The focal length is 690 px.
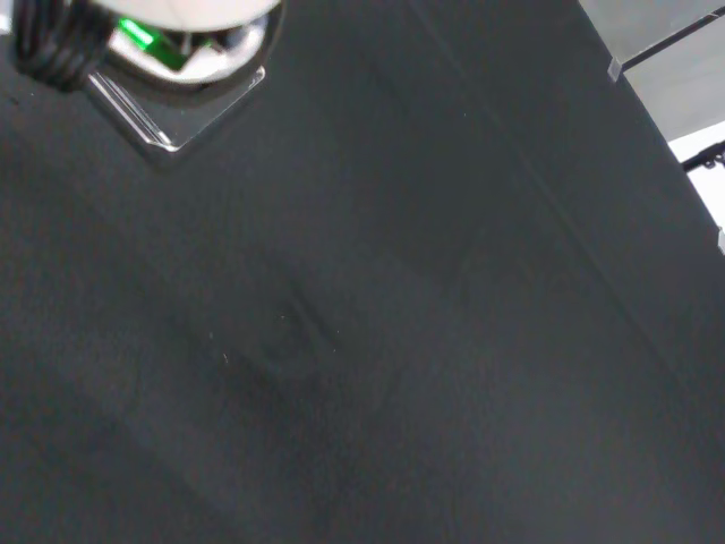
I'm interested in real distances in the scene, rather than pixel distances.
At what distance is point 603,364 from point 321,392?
0.33m

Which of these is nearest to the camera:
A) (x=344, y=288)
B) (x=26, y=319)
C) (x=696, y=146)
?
(x=26, y=319)

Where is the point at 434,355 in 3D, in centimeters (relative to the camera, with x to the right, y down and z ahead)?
(4.6, 5.5, 46.0)

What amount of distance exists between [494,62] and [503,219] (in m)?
0.16

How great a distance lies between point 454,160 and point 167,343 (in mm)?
296

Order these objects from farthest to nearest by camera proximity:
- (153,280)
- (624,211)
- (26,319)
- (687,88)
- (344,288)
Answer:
(687,88)
(624,211)
(344,288)
(153,280)
(26,319)

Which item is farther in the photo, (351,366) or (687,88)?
(687,88)

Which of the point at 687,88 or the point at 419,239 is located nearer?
the point at 419,239

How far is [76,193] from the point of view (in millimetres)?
321

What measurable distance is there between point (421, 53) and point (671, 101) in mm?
1179

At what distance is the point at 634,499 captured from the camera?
0.58m

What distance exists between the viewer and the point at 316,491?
36.4 centimetres

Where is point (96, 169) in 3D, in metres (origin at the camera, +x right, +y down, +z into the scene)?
(-0.128, -0.049, 0.331)

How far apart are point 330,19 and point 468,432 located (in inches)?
11.77

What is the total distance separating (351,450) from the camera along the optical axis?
38.8 centimetres

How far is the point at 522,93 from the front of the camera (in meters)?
0.66

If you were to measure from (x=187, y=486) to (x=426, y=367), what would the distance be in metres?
0.18

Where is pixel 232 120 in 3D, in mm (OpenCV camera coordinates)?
(-76, -87, 398)

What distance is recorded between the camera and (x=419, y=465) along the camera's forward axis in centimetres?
42.1

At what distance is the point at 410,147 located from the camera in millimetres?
508

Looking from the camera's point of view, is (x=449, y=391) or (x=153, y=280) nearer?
(x=153, y=280)

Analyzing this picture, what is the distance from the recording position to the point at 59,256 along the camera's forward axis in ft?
1.01

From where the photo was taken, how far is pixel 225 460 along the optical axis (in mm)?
334
